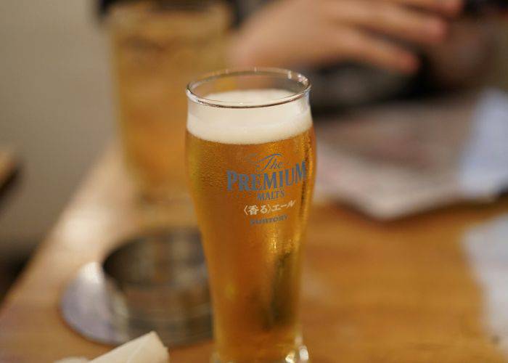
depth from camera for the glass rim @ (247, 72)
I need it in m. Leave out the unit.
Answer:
0.498
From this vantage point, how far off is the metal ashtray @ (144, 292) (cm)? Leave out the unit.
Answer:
54.2
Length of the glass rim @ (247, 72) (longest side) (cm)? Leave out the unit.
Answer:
6.6
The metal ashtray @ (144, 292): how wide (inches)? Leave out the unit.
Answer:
3.6
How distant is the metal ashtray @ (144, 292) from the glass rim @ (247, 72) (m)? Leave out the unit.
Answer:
0.147
